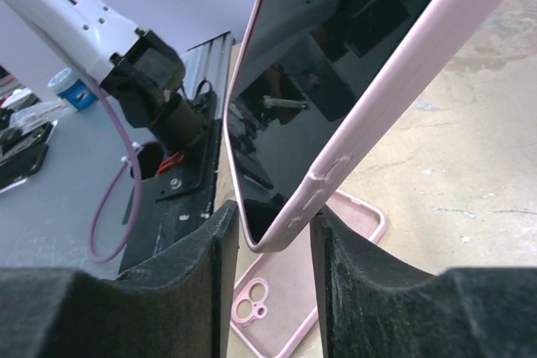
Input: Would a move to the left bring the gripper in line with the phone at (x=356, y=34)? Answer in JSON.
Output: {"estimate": false}
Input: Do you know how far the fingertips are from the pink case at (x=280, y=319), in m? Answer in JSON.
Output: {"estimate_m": 0.170}
